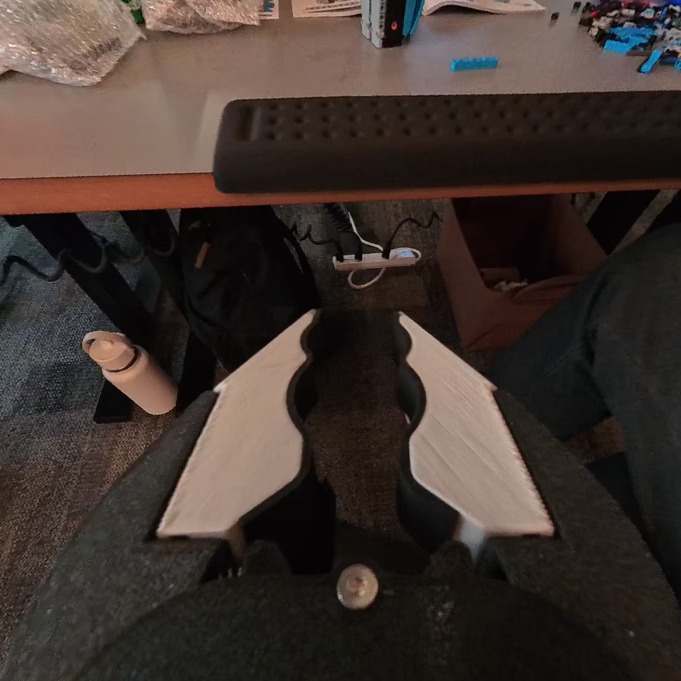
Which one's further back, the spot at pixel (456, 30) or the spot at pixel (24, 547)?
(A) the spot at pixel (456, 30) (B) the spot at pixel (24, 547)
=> B
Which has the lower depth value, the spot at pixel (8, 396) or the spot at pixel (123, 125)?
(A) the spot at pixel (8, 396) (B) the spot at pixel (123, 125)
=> B
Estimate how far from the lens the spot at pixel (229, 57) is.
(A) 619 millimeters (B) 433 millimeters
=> B
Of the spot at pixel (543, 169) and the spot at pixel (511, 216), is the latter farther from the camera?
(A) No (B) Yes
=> B
